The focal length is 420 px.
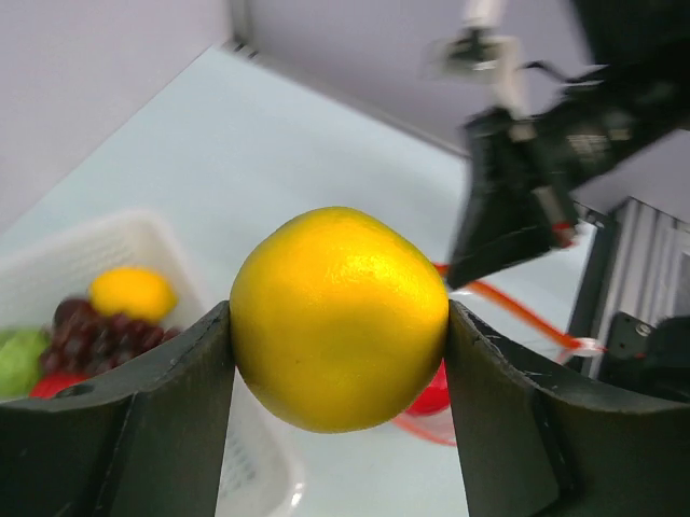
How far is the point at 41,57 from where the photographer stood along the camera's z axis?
465 mm

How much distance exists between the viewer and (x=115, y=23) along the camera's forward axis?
0.528 m

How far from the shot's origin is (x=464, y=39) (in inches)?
9.55

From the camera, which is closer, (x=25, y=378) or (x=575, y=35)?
(x=25, y=378)

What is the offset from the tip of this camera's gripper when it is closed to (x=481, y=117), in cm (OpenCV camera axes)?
(8.8, -10.7, 12.0)

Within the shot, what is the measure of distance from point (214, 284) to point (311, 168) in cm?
22.4

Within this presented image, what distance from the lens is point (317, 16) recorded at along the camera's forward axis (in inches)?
25.52

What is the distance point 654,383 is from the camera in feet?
1.367

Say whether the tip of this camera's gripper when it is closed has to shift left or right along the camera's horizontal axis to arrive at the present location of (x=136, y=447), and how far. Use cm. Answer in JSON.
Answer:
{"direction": "left", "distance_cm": 3.5}

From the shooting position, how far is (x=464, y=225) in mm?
299

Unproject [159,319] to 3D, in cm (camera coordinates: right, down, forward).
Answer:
(-21.0, 7.1, 46.7)

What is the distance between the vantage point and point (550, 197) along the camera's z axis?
0.259 metres

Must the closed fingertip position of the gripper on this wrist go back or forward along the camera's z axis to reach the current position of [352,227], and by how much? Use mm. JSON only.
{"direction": "back", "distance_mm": 22}

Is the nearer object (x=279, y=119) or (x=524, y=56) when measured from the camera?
(x=524, y=56)

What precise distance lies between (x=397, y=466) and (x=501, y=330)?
0.710ft

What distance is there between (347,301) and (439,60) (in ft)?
0.639

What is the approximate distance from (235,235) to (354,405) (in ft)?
1.551

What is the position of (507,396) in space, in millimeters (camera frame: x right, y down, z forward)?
(34, 30, 89)

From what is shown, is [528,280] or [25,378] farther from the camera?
[528,280]

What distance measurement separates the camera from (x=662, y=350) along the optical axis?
1.370ft

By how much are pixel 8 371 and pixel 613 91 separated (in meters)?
0.543

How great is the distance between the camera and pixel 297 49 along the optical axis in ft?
2.340

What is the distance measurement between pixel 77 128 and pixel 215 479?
0.591m

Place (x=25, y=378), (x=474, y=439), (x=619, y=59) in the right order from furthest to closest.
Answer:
(x=25, y=378) > (x=619, y=59) > (x=474, y=439)

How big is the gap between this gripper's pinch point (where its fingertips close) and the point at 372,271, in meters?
0.033

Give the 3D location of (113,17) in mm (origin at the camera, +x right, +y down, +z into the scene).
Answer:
(-291, -296, 521)

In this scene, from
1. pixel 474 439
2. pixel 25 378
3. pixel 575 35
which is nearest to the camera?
pixel 474 439
